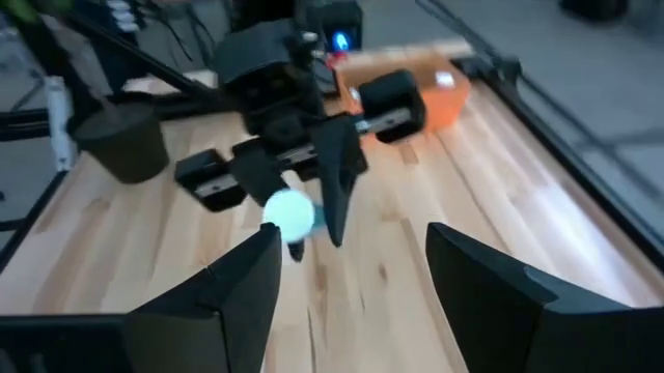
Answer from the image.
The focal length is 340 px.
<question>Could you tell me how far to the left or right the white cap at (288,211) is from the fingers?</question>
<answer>left by 3.2 cm</answer>
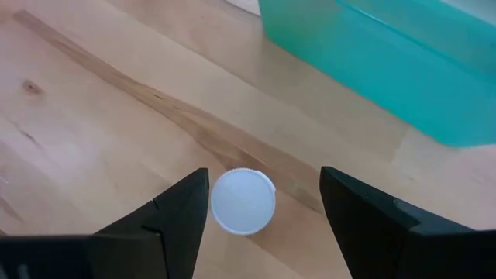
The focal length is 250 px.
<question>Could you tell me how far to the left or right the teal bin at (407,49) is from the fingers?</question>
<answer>right by 6.5 cm</answer>
